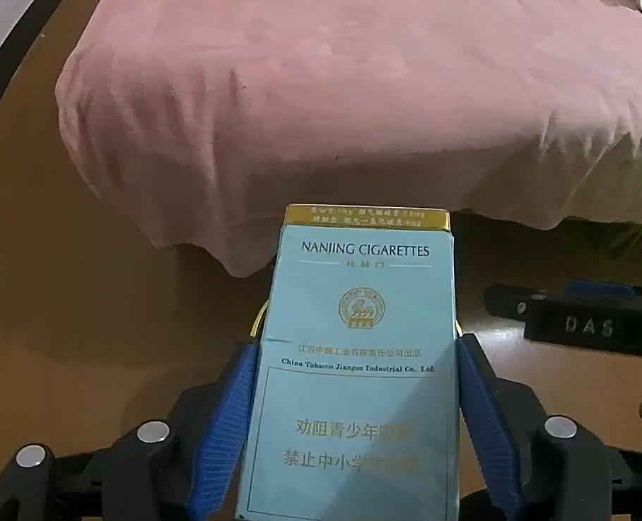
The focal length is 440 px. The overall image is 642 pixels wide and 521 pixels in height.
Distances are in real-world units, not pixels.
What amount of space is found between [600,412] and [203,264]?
818 millimetres

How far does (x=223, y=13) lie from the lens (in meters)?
0.415

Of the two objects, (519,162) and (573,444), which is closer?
(573,444)

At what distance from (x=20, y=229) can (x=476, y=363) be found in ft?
2.955

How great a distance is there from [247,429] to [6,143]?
1.059 meters

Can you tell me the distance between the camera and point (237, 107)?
1.244 feet

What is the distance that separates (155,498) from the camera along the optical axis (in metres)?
0.061

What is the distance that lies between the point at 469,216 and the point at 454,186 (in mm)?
404

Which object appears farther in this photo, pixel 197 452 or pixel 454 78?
pixel 454 78

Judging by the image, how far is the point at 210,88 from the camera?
1.230ft

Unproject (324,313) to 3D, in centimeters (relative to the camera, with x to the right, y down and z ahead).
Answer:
(0.1, 1.5, 12.0)

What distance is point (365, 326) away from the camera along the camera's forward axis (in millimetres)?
117

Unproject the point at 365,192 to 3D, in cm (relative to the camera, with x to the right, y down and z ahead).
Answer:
(4.7, -7.1, 44.8)

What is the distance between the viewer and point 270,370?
0.371 ft

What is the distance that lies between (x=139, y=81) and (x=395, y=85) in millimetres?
252

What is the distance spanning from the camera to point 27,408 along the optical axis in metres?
0.589

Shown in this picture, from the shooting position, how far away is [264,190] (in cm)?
42.1

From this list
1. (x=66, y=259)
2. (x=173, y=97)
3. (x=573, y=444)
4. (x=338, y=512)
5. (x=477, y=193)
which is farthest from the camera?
(x=66, y=259)

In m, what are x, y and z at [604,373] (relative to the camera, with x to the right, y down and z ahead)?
(0.576, 0.242, 0.734)

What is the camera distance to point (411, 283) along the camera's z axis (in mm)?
122

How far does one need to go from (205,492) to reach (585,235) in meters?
1.028

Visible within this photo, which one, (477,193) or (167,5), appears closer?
(167,5)

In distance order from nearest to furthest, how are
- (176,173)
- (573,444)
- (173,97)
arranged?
(573,444)
(173,97)
(176,173)
